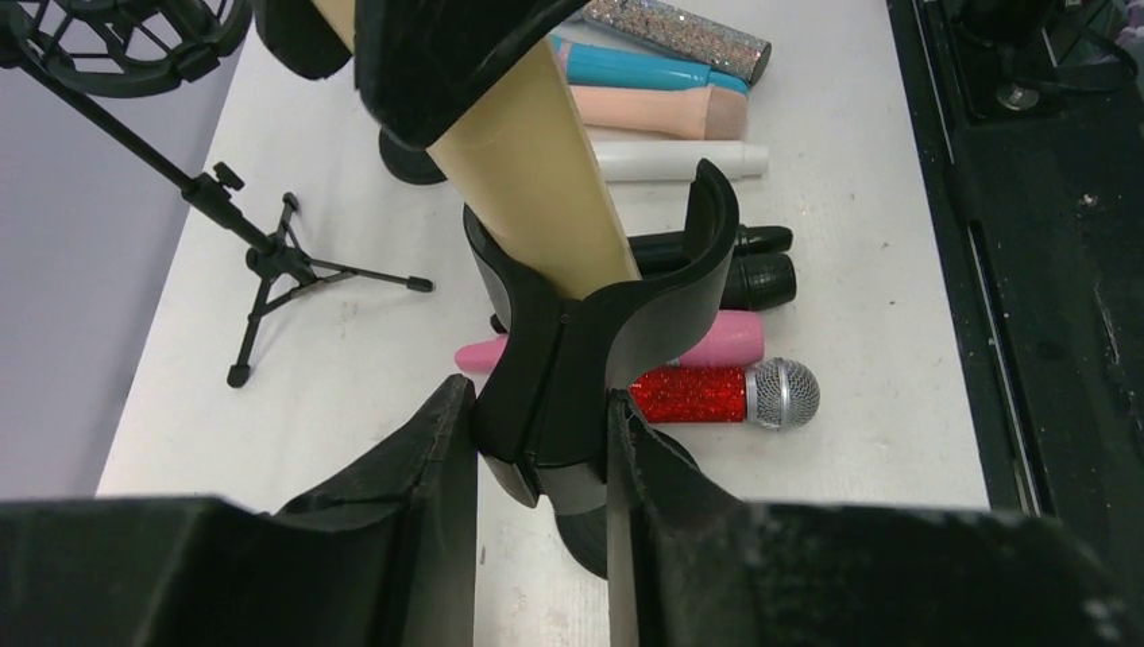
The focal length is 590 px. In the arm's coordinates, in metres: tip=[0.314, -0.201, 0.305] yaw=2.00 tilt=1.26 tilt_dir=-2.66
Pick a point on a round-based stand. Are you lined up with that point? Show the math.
Round-based stand: pixel (582, 529)
Where the gripper would land if lowered straight down: (548, 396)
Offset right in the picture ≈ -0.034 m (measured parallel to the ground, though from here the point appears right of the landing spot)
Offset up in the picture ≈ -0.019 m
Picture right, in the arm's axes = (cos(yaw), sin(yaw)) = (cos(2.00), sin(2.00)) = (-0.416, 0.909)
Picture up, in the arm's axes = (-sin(yaw), cos(yaw)) = (-0.909, -0.416)
Move = offset right · picture right + offset up · picture up = -0.034 · (-0.416, 0.909) + (-0.019) · (-0.909, -0.416) = (0.031, -0.023) m
Goal = tip + move = (0.314, -0.201) + (0.031, -0.023) = (0.345, -0.224) m
Distance to move = √(0.031² + (-0.023)²) = 0.039 m
Lined up (within 0.02 m)? 0.039 ≥ 0.02, so no
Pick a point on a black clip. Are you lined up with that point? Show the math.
Black clip: pixel (586, 344)
Where the gripper would land if lowered straight down: (548, 396)
Offset right in the picture ≈ 0.012 m
Offset up in the picture ≈ 0.008 m
Picture right, in the arm's axes = (cos(yaw), sin(yaw)) = (cos(2.00), sin(2.00)) = (-0.416, 0.909)
Picture up, in the arm's axes = (-sin(yaw), cos(yaw)) = (-0.909, -0.416)
Move = offset right · picture right + offset up · picture up = 0.012 · (-0.416, 0.909) + 0.008 · (-0.909, -0.416) = (-0.012, 0.008) m
Goal = tip + move = (0.314, -0.201) + (-0.012, 0.008) = (0.302, -0.193) m
Distance to move = √((-0.012)² + 0.008²) = 0.014 m
Lined up (within 0.02 m)? 0.014 < 0.02, so yes
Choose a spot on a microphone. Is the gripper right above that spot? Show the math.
Microphone: pixel (764, 394)
Where the gripper would land if lowered straight down: (548, 396)
Offset right in the picture ≈ 0.094 m
Offset up in the picture ≈ 0.065 m
Picture right, in the arm's axes = (cos(yaw), sin(yaw)) = (cos(2.00), sin(2.00)) = (-0.416, 0.909)
Picture up, in the arm's axes = (-sin(yaw), cos(yaw)) = (-0.909, -0.416)
Move = offset right · picture right + offset up · picture up = 0.094 · (-0.416, 0.909) + 0.065 · (-0.909, -0.416) = (-0.098, 0.058) m
Goal = tip + move = (0.314, -0.201) + (-0.098, 0.058) = (0.216, -0.143) m
Distance to move = √((-0.098)² + 0.058²) = 0.114 m
Lined up (within 0.02 m)? 0.114 ≥ 0.02, so no
